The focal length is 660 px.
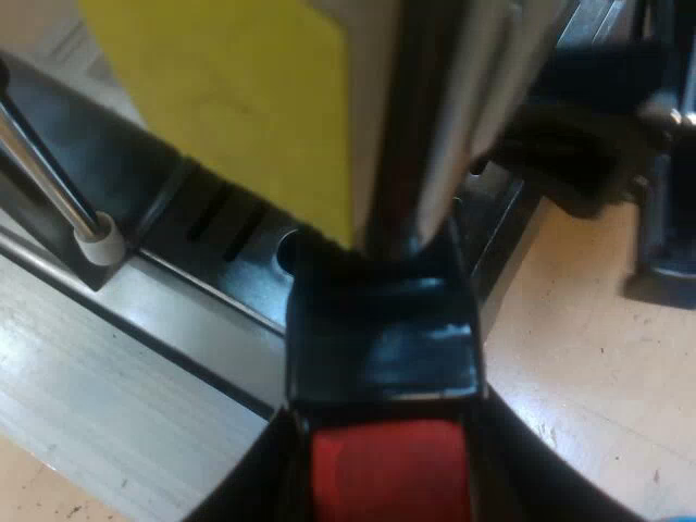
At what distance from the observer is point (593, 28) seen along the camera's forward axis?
0.280 metres

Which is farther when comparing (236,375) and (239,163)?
(236,375)

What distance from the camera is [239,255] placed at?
0.245m

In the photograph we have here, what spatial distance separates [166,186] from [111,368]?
0.070 m

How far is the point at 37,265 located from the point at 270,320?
91mm

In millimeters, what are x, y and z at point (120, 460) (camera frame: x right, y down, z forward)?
(-80, 62, 226)

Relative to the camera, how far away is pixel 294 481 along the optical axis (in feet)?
0.306

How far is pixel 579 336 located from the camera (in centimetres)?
29.8

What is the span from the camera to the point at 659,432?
286 millimetres

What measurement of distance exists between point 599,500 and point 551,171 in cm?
12.4

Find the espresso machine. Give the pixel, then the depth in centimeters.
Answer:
(207,218), 24.9 centimeters

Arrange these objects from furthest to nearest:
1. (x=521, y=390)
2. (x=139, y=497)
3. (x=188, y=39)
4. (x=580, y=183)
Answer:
1. (x=521, y=390)
2. (x=139, y=497)
3. (x=580, y=183)
4. (x=188, y=39)

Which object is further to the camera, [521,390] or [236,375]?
[521,390]

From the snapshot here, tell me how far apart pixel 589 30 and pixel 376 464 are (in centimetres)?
24.8

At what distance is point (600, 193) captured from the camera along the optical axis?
0.591ft

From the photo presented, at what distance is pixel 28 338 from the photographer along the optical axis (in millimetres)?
237

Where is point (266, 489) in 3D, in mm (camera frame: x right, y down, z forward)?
(-11, 27, 83)

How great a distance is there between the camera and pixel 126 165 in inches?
8.94
